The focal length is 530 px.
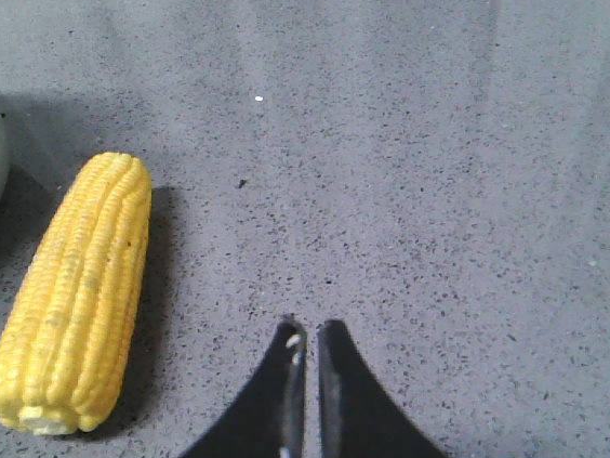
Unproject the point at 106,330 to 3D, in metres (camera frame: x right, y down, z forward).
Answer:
(-0.083, 0.043, 0.227)

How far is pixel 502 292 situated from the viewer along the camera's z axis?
0.259 m

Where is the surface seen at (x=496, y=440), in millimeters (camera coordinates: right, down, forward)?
(76, 83, 212)

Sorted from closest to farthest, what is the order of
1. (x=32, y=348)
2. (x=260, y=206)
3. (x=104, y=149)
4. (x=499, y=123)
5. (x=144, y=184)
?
(x=32, y=348), (x=144, y=184), (x=260, y=206), (x=499, y=123), (x=104, y=149)

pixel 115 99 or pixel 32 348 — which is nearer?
pixel 32 348

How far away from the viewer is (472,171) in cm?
32.0

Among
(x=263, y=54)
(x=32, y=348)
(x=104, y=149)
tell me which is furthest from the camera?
(x=263, y=54)

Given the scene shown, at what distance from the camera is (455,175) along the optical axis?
1.048ft

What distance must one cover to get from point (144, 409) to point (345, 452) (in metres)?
0.192

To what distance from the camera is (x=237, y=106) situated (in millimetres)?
397

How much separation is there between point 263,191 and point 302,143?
0.167ft

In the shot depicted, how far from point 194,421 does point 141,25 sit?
1.345 ft

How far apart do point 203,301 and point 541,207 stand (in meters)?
0.191

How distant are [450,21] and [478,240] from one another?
257mm

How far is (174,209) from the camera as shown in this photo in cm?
32.5

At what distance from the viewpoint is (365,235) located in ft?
0.964

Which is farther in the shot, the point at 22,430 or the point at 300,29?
the point at 300,29

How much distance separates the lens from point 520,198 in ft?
0.988

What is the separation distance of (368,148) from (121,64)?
0.815ft

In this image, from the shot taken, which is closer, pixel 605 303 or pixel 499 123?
pixel 605 303

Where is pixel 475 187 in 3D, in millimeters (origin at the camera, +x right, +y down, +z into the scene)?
(100, -24, 310)

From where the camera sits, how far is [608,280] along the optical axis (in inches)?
10.13

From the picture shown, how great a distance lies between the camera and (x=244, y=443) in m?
0.071
